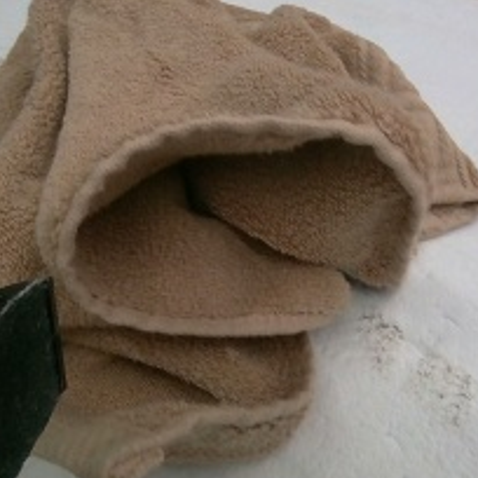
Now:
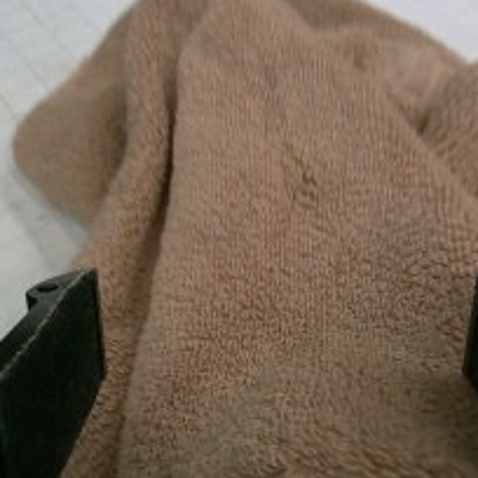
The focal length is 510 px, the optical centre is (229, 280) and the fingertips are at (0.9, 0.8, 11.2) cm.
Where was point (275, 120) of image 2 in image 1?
[139, 41]
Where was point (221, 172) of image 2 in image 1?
[102, 72]
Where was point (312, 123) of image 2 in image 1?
[165, 37]
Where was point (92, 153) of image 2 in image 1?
[11, 108]
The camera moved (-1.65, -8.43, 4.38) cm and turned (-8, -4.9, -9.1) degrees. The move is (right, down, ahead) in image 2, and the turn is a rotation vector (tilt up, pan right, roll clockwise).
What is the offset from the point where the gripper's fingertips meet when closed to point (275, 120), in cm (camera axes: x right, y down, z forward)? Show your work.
Match in image 1: (139, 41)
Lens distortion: small
Without the rotation = (139, 41) rotated by (8, 4.9, 9.1) degrees = (225, -59)
Parallax in y = -59 - 120 = -179 px
Pixels from centre = -59 - 280 = -339 px
Depth = (focal length * move down - pixels from centre * move ahead) / parallax = (510 * (-8.43) - (-339) * 4.38) / (-179) = (-4299.3 - (-1484.82)) / (-179) = -2814.48 / (-179) = 15.7 cm
Right of the camera = (x - centre x) * depth / focal length = (275 - 229) * 15.7 / 510 = 1.4 cm
Down from the camera = (y - centre y) * depth / focal length = (120 - 280) * 15.7 / 510 = -4.9 cm
From the fingertips = (right, down, depth) - fingertips = (1.4, -4.9, 15.7) - (0.9, 0.8, 11.2) = (0.5, -5.7, 4.5) cm
Would closing now pinch that exact spot? no
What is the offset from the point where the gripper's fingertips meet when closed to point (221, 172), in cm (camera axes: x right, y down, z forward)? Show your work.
Match in image 1: (102, 72)
Lens distortion: small
Without the rotation = (102, 72) rotated by (8, 4.9, 9.1) degrees = (182, -28)
Parallax in y = -28 - 172 = -200 px
Pixels from centre = -28 - 280 = -308 px
Depth = (focal length * move down - pixels from centre * move ahead) / parallax = (510 * (-8.43) - (-308) * 4.38) / (-200) = (-4299.3 - (-1349.04)) / (-200) = -2950.26 / (-200) = 14.8 cm
Right of the camera = (x - centre x) * depth / focal length = (221 - 229) * 14.8 / 510 = -0.2 cm
Down from the camera = (y - centre y) * depth / focal length = (172 - 280) * 14.8 / 510 = -3.1 cm
From the fingertips = (right, down, depth) - fingertips = (-0.2, -3.1, 14.8) - (0.9, 0.8, 11.2) = (-1.1, -3.9, 3.6) cm
Would closing now pinch that exact spot? no
